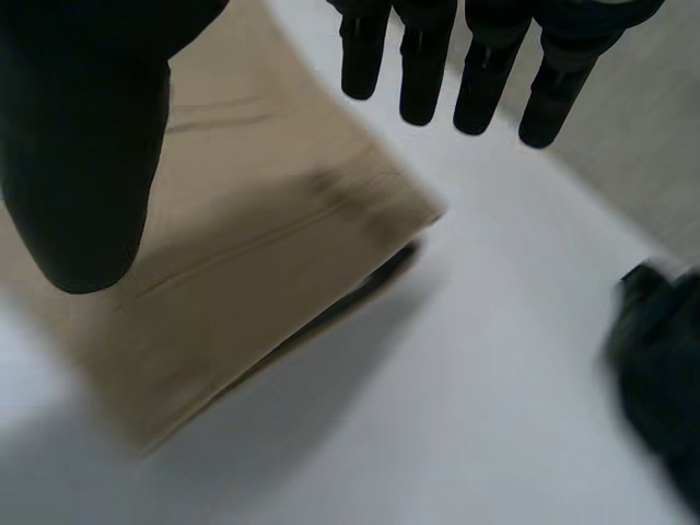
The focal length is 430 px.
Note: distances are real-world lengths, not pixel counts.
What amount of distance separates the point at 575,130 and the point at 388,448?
56.2 centimetres

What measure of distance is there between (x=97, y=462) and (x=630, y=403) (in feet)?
0.963

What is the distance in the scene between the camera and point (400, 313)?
0.237 metres

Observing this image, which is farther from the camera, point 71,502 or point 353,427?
point 353,427

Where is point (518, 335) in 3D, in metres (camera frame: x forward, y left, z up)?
(0.279, -0.112, -0.049)

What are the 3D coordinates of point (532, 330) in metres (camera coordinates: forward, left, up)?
(0.289, -0.125, -0.048)

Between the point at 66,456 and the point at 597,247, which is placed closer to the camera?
the point at 66,456

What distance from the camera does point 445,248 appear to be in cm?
30.0

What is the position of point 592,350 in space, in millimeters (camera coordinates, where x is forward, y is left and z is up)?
(311, -179, -67)

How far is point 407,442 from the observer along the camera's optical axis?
0.187 m

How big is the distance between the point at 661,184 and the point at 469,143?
29.0 centimetres

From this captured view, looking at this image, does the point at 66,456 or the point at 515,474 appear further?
the point at 515,474

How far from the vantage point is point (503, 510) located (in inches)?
7.46

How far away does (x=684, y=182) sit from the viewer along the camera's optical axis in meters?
0.538

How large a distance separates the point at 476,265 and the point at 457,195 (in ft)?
0.269

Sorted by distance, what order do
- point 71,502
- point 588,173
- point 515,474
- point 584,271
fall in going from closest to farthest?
point 71,502 < point 515,474 < point 584,271 < point 588,173

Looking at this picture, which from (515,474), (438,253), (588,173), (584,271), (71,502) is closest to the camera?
(71,502)

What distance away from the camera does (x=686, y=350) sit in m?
0.241

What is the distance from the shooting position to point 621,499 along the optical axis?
22.9 centimetres

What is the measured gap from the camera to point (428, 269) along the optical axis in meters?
0.275

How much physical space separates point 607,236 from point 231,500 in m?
0.507

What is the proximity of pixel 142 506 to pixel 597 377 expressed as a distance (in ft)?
0.932

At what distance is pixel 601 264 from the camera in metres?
0.428
